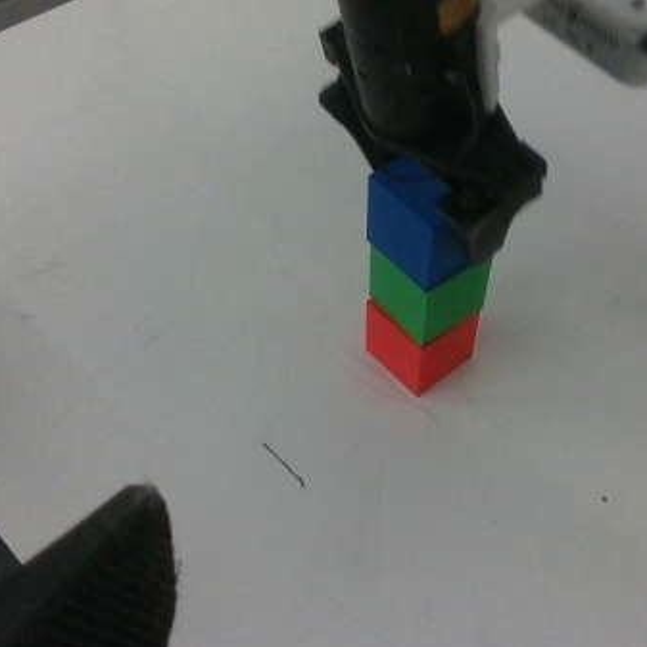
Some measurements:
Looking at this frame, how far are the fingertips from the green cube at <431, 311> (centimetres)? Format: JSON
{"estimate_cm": 35.8}
